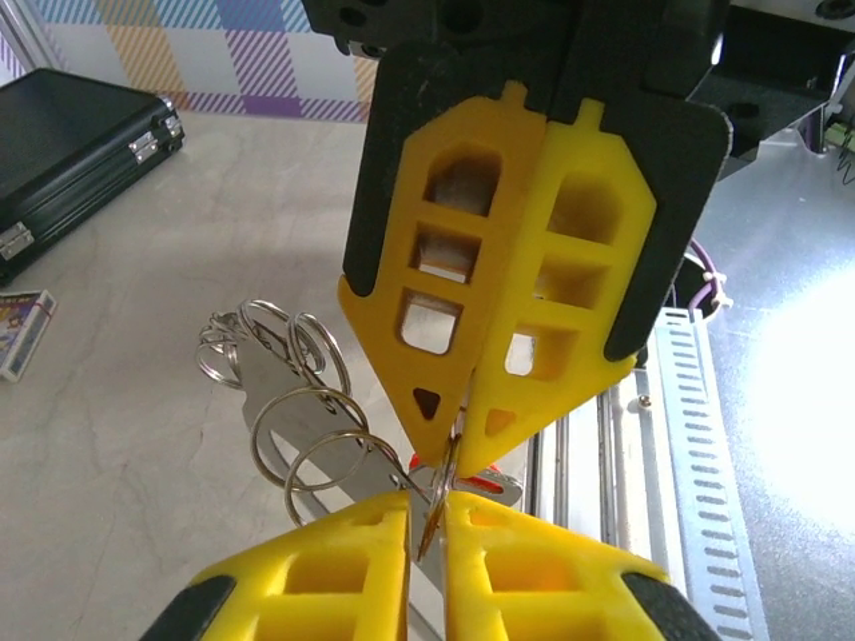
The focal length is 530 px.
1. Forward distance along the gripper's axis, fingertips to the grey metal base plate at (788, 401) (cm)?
That'd be 25.6 cm.
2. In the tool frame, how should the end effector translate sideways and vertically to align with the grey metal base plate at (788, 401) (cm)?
You'd move 27.7 cm to the right and 15.2 cm down.
